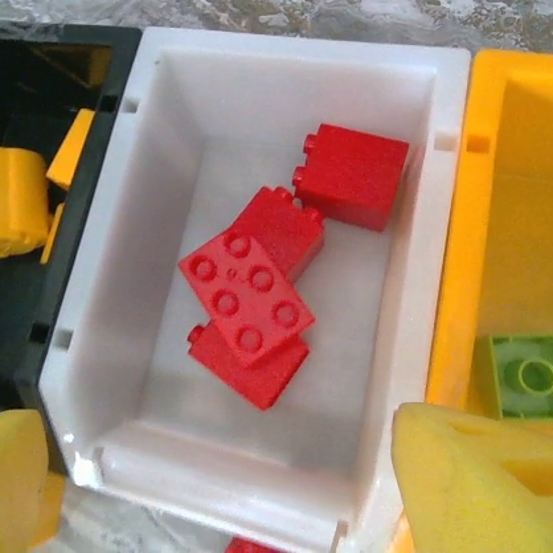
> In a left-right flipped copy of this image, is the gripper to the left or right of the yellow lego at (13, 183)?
left
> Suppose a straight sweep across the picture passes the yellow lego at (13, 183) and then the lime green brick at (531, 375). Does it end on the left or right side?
right
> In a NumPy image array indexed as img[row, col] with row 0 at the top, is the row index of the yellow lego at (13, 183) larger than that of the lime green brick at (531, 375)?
no
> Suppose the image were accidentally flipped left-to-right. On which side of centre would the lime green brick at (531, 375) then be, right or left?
left
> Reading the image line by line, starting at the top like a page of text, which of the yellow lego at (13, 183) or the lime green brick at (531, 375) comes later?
the lime green brick
